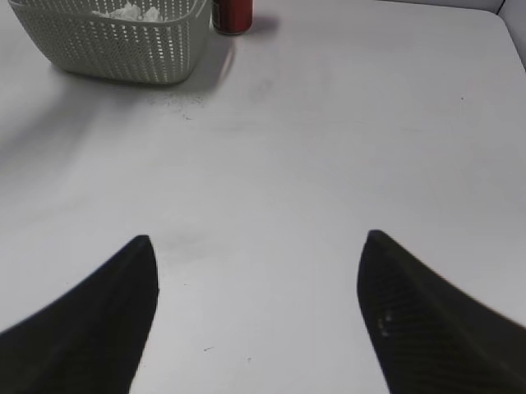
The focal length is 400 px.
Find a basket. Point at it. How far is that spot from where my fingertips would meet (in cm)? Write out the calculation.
Where the fingertips would meet: pixel (260, 266), depth ~ 12.1 cm
Basket: pixel (123, 46), depth ~ 41.0 cm
Forward = object depth - fingertip depth = 41.0 - 12.1 = 28.9 cm
Right of the fingertips ~ -14.1 cm
Down from the fingertips ~ -16.3 cm
Total distance = sqrt(forward**2 + right**2 + down**2) = sqrt(28.9**2 + (-14.1)**2 + (-16.3)**2) = 36.1 cm
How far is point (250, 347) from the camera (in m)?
0.30
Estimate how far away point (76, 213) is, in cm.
36.5
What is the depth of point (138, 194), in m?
0.38
